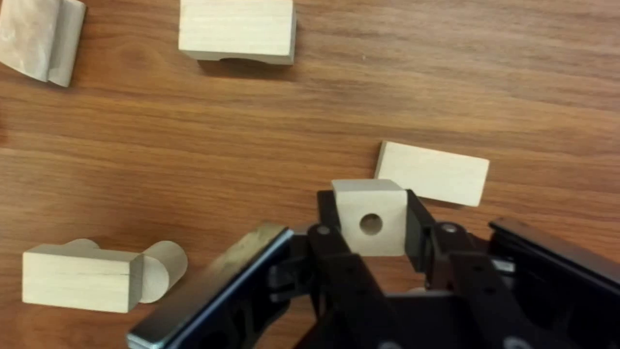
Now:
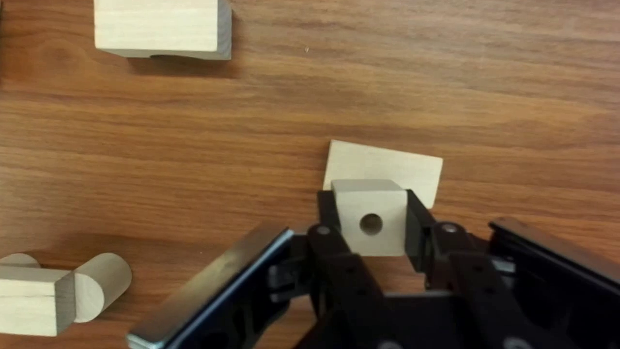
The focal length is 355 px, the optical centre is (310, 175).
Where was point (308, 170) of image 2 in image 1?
[360, 168]
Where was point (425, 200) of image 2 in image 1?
[467, 200]
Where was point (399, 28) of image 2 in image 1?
[450, 40]
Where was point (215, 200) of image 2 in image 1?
[271, 194]
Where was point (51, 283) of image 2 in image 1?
[126, 262]
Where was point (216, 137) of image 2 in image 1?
[275, 135]
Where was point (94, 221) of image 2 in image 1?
[156, 210]
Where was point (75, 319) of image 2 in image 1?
[141, 299]
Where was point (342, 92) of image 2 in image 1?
[394, 97]
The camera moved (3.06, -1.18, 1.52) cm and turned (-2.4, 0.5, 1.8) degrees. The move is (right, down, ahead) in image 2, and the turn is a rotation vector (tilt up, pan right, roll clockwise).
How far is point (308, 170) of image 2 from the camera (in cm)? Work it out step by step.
In image 1: (360, 168)
Lens distortion: small
Without the rotation = (360, 168) rotated by (2.4, -0.5, -1.8) degrees = (356, 152)
Disparity in x = 356 - 308 = 48 px
Pixels from centre = 356 - 310 = 46 px
Depth = (focal length × move right - pixels from centre × move ahead) / disparity = (355 × 3.06 - 46 × 1.52) / 48 = (1086.3 - 69.92) / 48 = 1016.38 / 48 = 21.2 cm
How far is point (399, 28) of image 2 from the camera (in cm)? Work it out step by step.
In image 1: (450, 40)
Lens distortion: small
Without the rotation = (450, 40) rotated by (2.4, -0.5, -1.8) degrees = (444, 19)
Disparity in x = 444 - 399 = 45 px
Pixels from centre = 444 - 310 = 134 px
Depth = (focal length × move right - pixels from centre × move ahead) / disparity = (355 × 3.06 - 134 × 1.52) / 45 = (1086.3 - 203.68) / 45 = 882.62 / 45 = 19.6 cm
